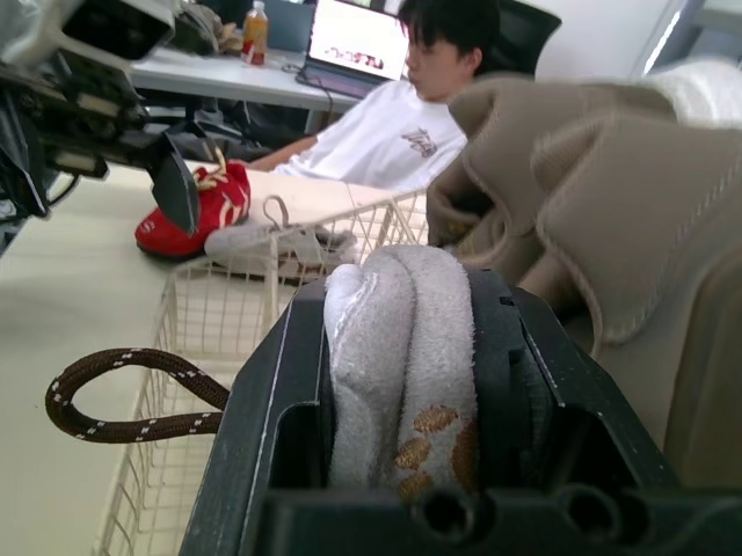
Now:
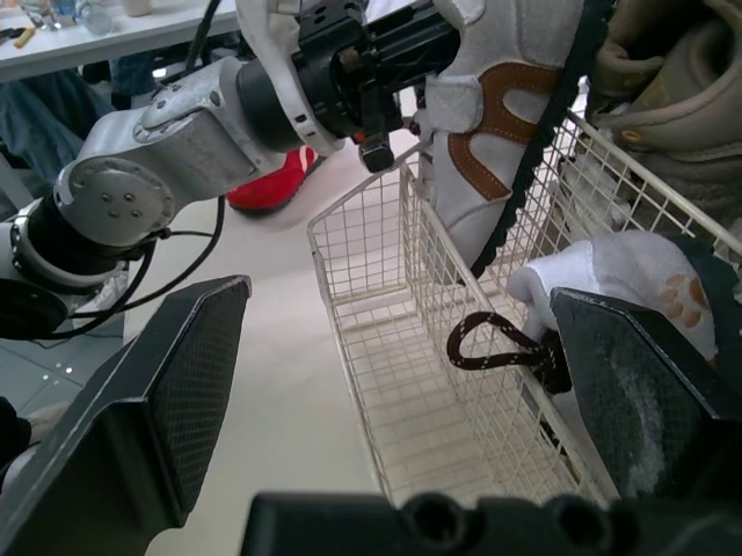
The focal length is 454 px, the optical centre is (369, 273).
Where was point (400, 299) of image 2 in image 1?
hidden
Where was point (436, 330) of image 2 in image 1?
hidden
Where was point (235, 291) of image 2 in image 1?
on the gripper
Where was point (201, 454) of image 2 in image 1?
on the gripper
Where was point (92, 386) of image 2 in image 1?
on the gripper
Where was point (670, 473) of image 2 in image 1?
on the gripper
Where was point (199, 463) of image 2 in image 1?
on the gripper
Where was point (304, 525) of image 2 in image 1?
on the gripper
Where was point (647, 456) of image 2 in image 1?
on the gripper
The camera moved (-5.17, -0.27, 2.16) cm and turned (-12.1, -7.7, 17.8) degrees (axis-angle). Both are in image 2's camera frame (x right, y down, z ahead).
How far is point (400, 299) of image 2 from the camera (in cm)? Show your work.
Match in image 1: hidden, so can't triangulate
Estimated depth ≈ 37.0 cm
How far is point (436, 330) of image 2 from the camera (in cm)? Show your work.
Match in image 1: hidden, so can't triangulate
Estimated depth ≈ 33.9 cm
